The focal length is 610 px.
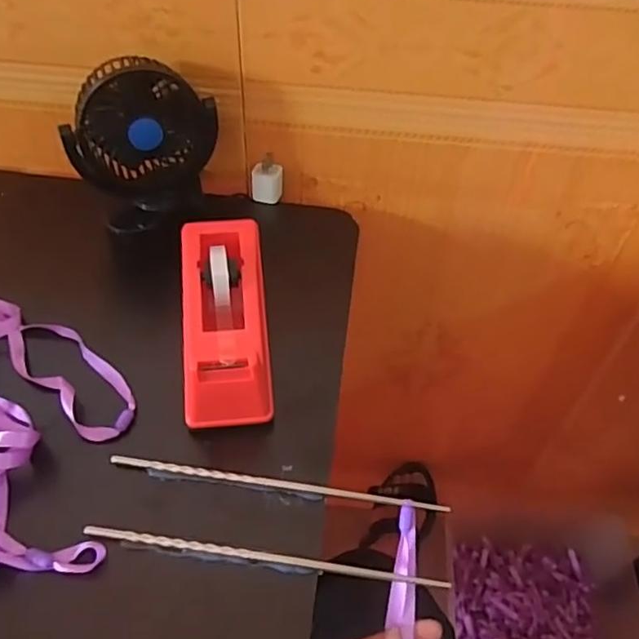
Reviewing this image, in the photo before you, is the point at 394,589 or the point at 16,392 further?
the point at 16,392

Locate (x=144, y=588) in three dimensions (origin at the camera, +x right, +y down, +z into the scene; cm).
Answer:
(-10.3, 15.9, 35.8)

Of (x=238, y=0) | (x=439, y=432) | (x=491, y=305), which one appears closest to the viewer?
(x=238, y=0)

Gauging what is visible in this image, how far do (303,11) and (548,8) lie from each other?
0.624 feet

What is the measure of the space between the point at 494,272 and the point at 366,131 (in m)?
0.22

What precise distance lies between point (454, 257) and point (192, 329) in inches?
13.57

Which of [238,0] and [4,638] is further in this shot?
[238,0]

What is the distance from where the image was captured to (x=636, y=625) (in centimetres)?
93.0

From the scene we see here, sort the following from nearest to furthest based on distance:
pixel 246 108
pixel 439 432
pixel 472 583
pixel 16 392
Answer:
1. pixel 16 392
2. pixel 246 108
3. pixel 439 432
4. pixel 472 583

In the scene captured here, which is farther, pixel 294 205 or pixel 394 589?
pixel 294 205

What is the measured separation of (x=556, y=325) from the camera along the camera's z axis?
0.74m

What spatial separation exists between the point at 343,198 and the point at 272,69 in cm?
15.0

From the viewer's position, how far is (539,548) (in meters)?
1.12

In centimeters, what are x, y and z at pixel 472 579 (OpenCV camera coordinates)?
(27.1, 45.9, 108.0)

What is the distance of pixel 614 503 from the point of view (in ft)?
3.34

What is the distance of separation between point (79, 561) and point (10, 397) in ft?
0.46

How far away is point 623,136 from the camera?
1.829 ft

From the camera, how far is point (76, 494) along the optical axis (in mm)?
408

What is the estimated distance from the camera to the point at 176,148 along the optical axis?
0.56 m

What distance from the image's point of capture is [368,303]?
0.73 meters

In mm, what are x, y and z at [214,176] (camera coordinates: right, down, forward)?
(-104, -141, 600)

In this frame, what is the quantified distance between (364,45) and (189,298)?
0.855ft

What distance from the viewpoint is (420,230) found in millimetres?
646
